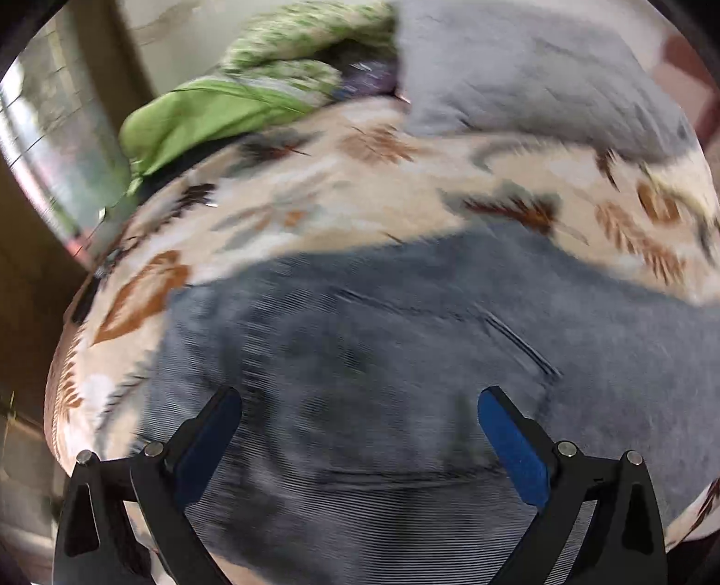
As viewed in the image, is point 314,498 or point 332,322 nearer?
point 314,498

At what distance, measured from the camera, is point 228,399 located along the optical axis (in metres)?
0.09

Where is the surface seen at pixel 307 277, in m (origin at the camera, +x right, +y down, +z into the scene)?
(-0.032, -0.009, 0.174)

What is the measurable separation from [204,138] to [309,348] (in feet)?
1.50

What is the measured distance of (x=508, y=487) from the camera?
99mm

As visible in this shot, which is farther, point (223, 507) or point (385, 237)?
point (385, 237)

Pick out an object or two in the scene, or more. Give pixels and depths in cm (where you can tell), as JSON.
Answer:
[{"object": "window", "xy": [35, 143]}, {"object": "green patterned quilt", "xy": [265, 82], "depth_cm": 37.5}, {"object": "cream blanket", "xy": [312, 184], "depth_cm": 32.4}, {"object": "grey pillow", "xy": [520, 73]}]

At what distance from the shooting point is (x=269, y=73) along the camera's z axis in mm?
390

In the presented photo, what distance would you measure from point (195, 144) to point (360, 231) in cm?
38.0

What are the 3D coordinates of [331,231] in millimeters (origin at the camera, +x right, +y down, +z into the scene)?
(-25, -54, 248)

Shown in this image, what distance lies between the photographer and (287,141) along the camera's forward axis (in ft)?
1.44

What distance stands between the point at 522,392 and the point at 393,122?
460 mm

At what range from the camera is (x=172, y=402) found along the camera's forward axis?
14.1cm

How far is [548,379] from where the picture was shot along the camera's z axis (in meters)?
0.13

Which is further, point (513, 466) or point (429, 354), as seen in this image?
point (429, 354)

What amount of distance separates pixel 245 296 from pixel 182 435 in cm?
10.7

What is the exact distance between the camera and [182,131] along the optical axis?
0.37 m

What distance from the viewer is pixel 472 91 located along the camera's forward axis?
13.19 inches
